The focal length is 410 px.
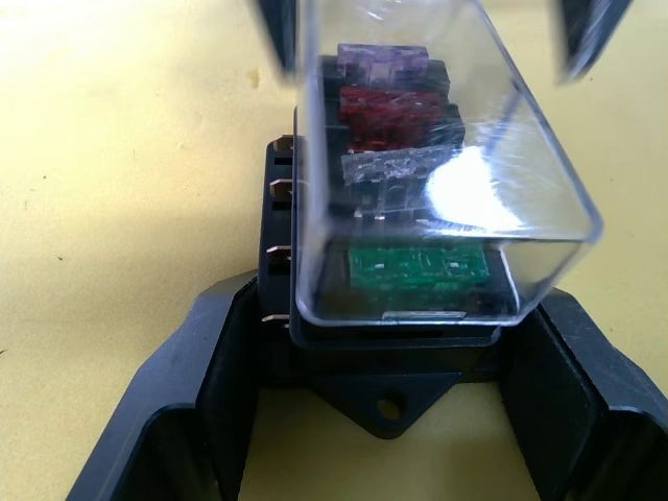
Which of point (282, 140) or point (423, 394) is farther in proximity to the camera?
point (282, 140)

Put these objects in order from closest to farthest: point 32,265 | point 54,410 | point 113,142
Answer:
point 54,410
point 32,265
point 113,142

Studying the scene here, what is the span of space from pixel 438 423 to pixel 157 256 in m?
0.074

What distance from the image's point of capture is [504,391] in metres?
0.080

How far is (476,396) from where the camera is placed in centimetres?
8.3

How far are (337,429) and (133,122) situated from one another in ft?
0.362

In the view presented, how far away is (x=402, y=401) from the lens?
7.4 cm

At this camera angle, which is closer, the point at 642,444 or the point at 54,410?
the point at 642,444

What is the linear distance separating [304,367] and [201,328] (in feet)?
0.063

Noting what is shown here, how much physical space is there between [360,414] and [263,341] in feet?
0.073

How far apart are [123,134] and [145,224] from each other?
3.9 cm

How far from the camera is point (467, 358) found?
73 mm

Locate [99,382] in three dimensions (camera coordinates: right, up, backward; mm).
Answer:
(-48, -27, -82)

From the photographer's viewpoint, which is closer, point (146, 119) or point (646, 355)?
point (646, 355)

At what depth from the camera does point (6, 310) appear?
0.304 feet

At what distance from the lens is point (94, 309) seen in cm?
9.2

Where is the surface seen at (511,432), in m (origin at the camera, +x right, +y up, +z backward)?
(0.035, -0.037, -0.081)

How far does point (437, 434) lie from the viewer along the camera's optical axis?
81 mm

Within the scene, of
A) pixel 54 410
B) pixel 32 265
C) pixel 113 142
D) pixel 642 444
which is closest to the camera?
pixel 642 444

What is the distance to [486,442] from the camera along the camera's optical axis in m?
0.081

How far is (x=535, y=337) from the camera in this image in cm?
7.0

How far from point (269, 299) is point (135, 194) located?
0.061m

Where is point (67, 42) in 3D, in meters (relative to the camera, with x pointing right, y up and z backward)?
(-0.103, 0.079, -0.155)
